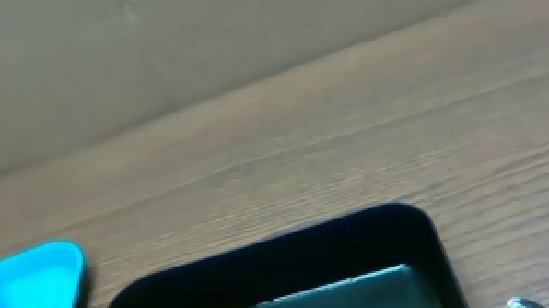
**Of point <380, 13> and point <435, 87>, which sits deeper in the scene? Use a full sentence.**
For point <380, 13> versus point <435, 87>, the deeper object is point <380, 13>.

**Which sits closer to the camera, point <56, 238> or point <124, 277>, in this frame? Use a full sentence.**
Of point <56, 238> and point <124, 277>, the one in front from the camera's view is point <124, 277>.

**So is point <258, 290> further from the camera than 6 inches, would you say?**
Yes

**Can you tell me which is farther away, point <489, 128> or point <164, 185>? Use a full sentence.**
Out of point <489, 128> and point <164, 185>, the one further from the camera is point <164, 185>.

